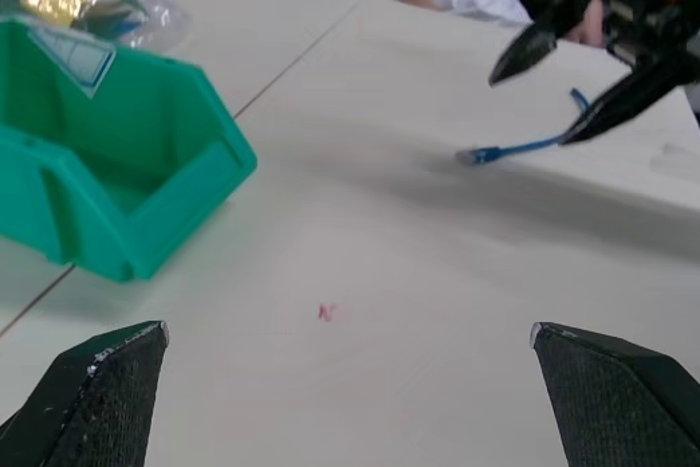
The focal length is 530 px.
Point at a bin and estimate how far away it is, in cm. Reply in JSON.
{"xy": [44, 180], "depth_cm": 23.5}
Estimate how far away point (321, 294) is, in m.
0.286
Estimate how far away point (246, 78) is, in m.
0.452
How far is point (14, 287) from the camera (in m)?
0.266
